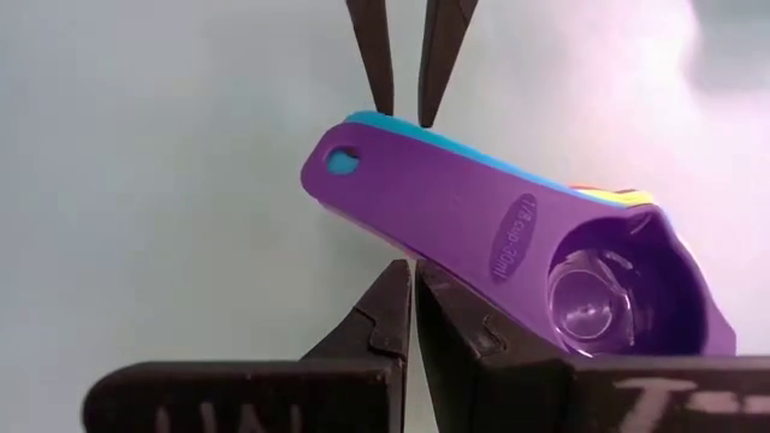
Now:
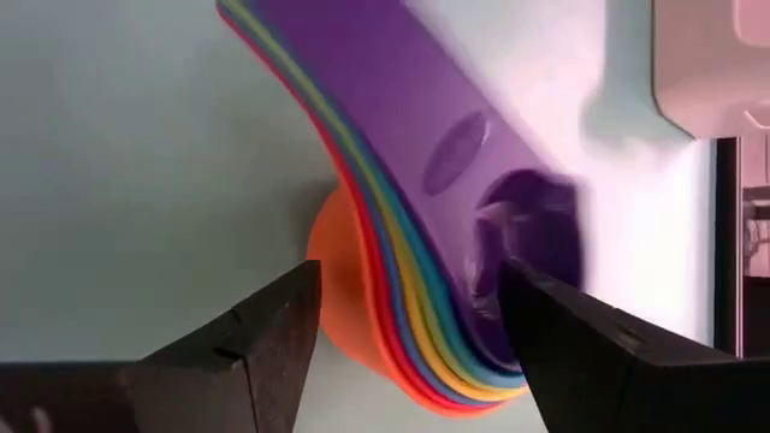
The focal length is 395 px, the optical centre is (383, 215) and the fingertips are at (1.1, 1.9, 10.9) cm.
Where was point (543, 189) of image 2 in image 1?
[621, 222]
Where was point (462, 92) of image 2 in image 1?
[506, 184]
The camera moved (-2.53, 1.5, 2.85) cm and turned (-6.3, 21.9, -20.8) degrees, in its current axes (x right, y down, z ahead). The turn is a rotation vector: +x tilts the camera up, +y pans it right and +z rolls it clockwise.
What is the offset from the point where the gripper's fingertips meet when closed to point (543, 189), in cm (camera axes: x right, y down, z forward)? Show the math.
Match in image 1: (621, 222)
Lens distortion: small
With the camera's turn undone = (621, 222) rotated by (6.3, -21.9, 20.8) degrees = (441, 229)
Disparity in x = 441 - 543 = -102 px
Pixels from centre = 441 - 383 = 58 px
Depth = (focal length * move right - pixels from centre * move ahead) / disparity = (395 * (-2.53) - 58 * 2.85) / (-102) = (-999.35 - 165.3) / (-102) = -1164.65 / (-102) = 11.4 cm
Right of the camera = (x - centre x) * depth / focal length = (543 - 383) * 11.4 / 395 = 4.6 cm
Down from the camera = (y - centre y) * depth / focal length = (189 - 215) * 11.4 / 395 = -0.8 cm
From the fingertips = (right, down, depth) - fingertips = (4.6, -0.8, 11.4) - (1.1, 1.9, 10.9) = (3.5, -2.7, 0.5) cm
If I closed now, would that point be between the fingertips? no
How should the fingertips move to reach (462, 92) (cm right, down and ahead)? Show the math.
Match in image 1: (506, 184)
Lens distortion: small
With the camera's turn undone = (506, 184) rotated by (6.3, -21.9, 20.8) degrees = (365, 160)
Disparity in x = 365 - 462 = -97 px
Pixels from centre = 365 - 383 = -18 px
Depth = (focal length * move right - pixels from centre * move ahead) / disparity = (395 * (-2.53) - (-18) * 2.85) / (-97) = (-999.35 - (-51.3)) / (-97) = -948.05 / (-97) = 9.8 cm
Right of the camera = (x - centre x) * depth / focal length = (462 - 383) * 9.8 / 395 = 2.0 cm
Down from the camera = (y - centre y) * depth / focal length = (92 - 215) * 9.8 / 395 = -3.1 cm
From the fingertips = (right, down, depth) - fingertips = (2.0, -3.1, 9.8) - (1.1, 1.9, 10.9) = (0.9, -5.0, -1.1) cm
If I closed now, would that point be between the fingertips? no
